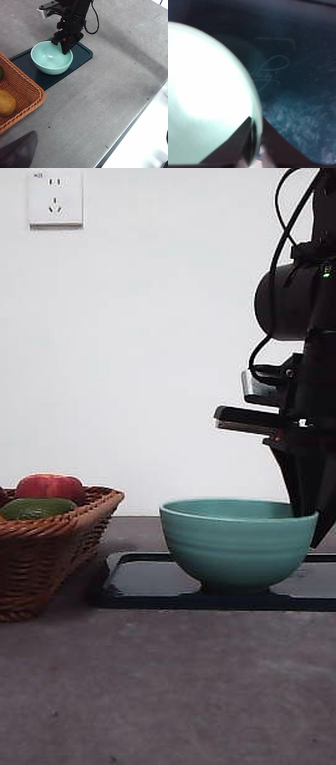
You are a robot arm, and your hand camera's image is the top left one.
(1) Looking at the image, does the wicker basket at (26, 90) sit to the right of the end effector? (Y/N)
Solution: N.
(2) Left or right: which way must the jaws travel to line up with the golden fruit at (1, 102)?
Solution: Left.
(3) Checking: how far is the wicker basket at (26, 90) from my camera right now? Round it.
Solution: About 47 cm.
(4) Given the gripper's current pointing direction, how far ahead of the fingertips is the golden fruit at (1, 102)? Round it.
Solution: About 28 cm.
